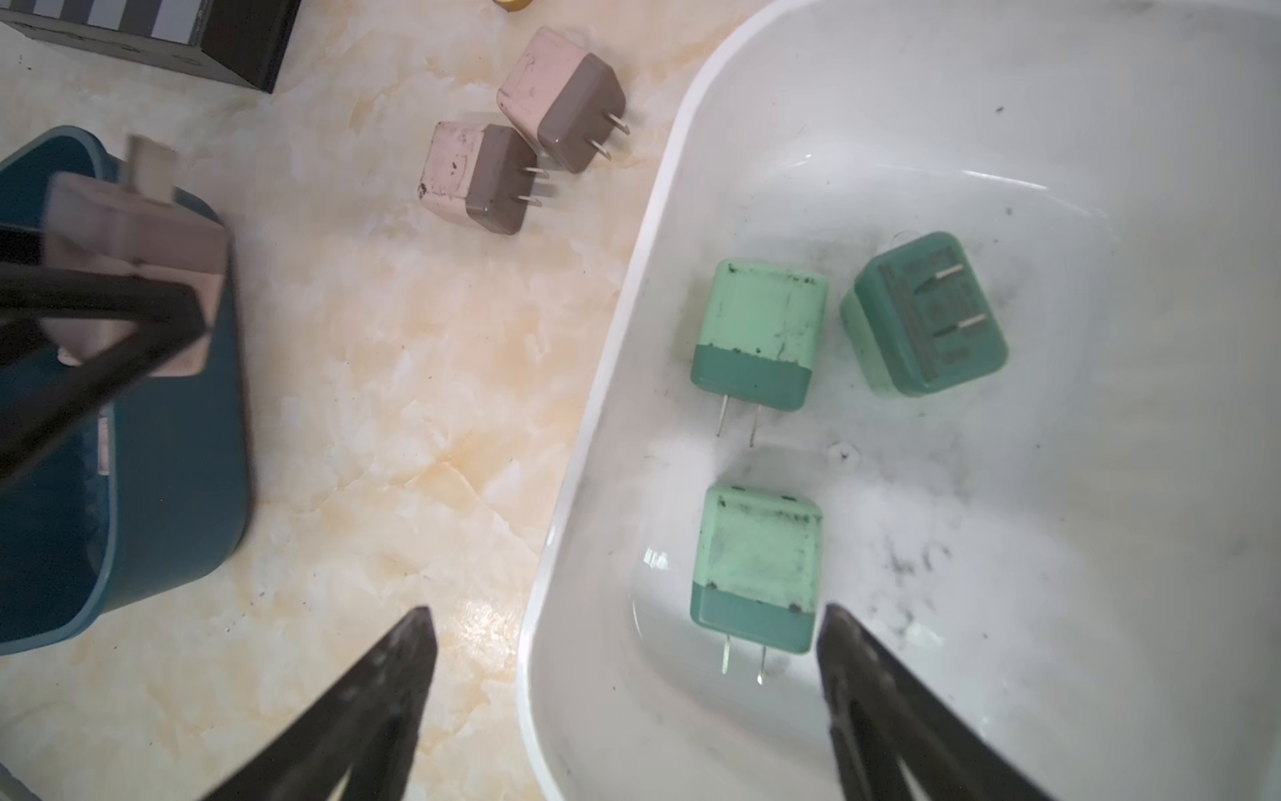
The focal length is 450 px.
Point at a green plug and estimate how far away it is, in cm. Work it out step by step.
Position in the image: (923, 329)
Edge pixels: (888, 251), (947, 387)
Size in the image = √((947 − 888)² + (387 − 251)²) = 148 px
True size ≈ 4.1 cm
Depth = focal length × true size ÷ size in the image = 450 × 4.1 ÷ 148 = 12.5 cm
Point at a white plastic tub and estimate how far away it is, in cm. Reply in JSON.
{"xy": [1051, 507], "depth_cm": 15.6}
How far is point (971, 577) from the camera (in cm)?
16.1
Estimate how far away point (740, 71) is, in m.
0.140
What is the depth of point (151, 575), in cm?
21.5
